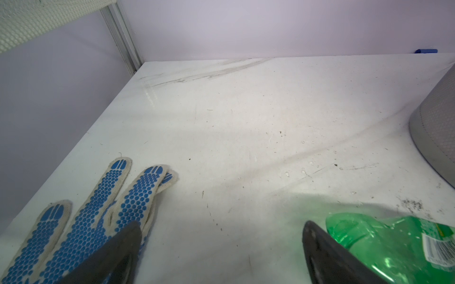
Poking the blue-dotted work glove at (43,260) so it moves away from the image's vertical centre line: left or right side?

Right

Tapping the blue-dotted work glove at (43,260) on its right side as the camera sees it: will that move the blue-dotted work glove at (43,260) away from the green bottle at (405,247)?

Yes

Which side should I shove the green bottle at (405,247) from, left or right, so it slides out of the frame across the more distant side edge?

Right

